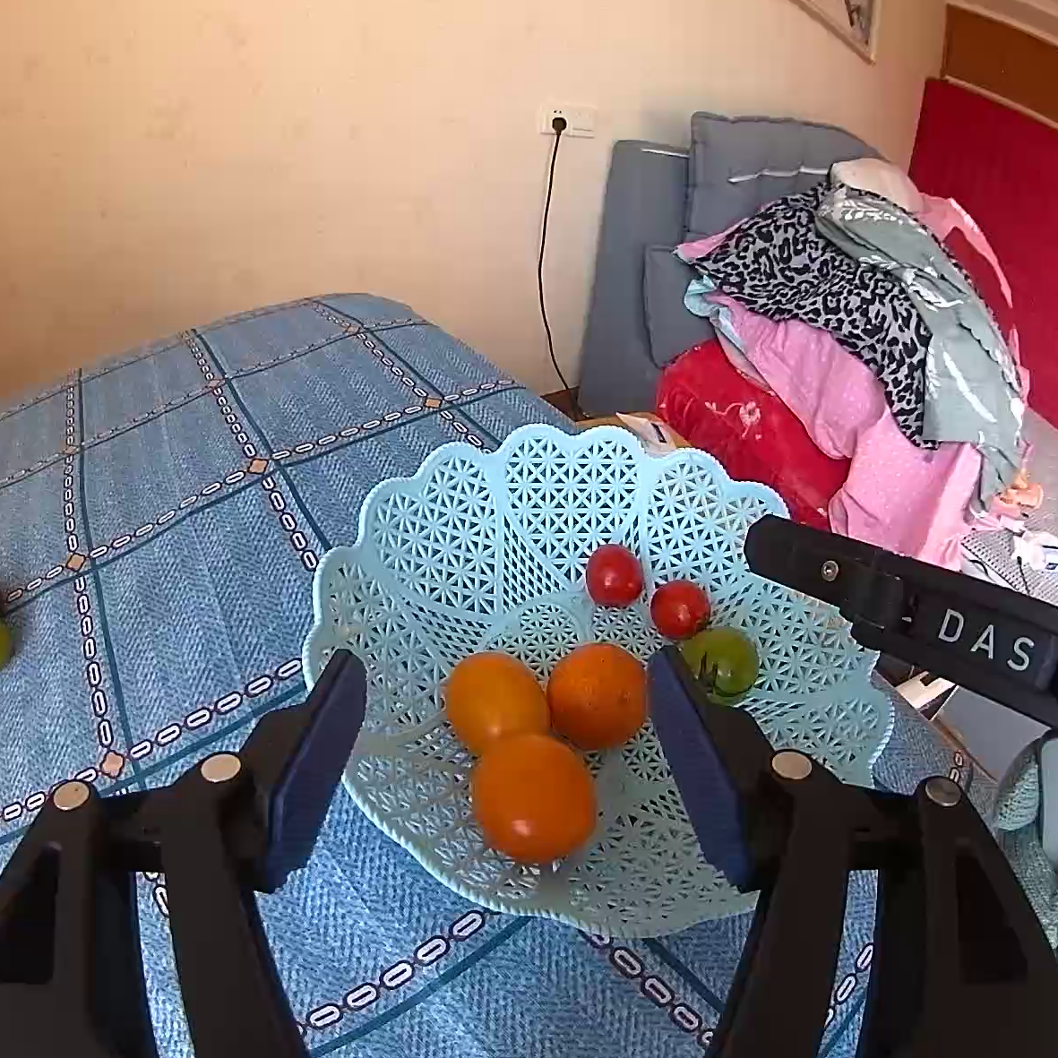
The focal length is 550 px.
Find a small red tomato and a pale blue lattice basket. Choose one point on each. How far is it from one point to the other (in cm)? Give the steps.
Small red tomato: pixel (613, 572), depth ≈ 24.2 cm
Pale blue lattice basket: pixel (468, 556), depth ≈ 24.7 cm
Difference across the image ≈ 6.5 cm
Depth difference = 24.7 - 24.2 = 0.5 cm
Total distance = √(difference across the image² + depth difference²) = √(6.5² + 0.5²) = 6.5 cm
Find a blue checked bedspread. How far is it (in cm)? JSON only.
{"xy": [155, 508], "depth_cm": 27.8}
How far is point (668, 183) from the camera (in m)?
1.268
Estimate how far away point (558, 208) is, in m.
1.284
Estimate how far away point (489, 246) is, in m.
1.257
